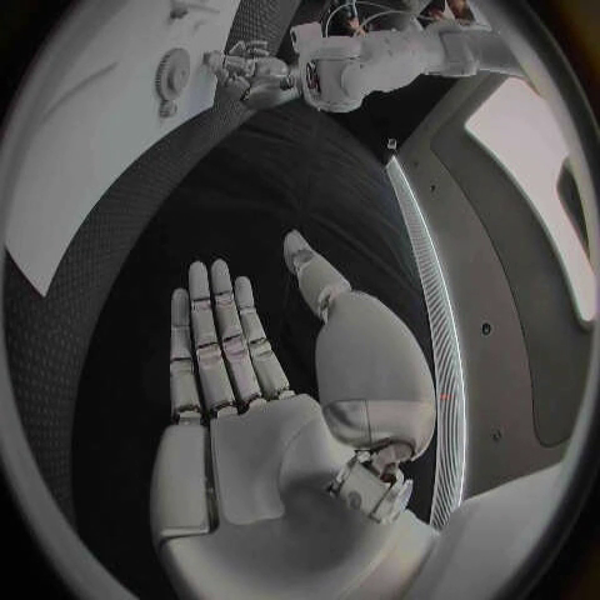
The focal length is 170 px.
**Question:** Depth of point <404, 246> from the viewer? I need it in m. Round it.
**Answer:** roughly 1.15 meters

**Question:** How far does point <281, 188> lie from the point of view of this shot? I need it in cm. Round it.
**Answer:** roughly 76 centimeters

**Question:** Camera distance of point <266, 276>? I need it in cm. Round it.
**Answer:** roughly 61 centimeters

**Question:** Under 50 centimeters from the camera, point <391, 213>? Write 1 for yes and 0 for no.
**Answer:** 0

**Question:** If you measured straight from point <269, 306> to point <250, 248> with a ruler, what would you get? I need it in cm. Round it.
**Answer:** roughly 20 centimeters

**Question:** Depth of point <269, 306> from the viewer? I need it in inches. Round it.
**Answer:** roughly 23 inches

